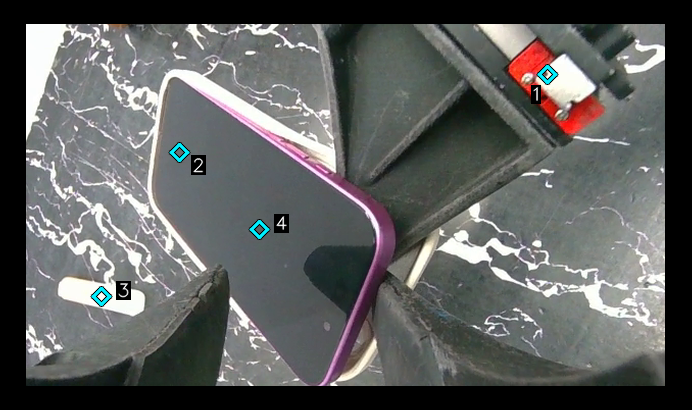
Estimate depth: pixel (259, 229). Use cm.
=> 16.1 cm
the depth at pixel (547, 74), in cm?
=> 8.9 cm
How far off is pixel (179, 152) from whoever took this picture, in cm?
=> 19.7 cm
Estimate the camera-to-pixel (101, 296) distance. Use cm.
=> 40.7 cm
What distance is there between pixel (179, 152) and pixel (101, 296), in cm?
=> 28.9 cm
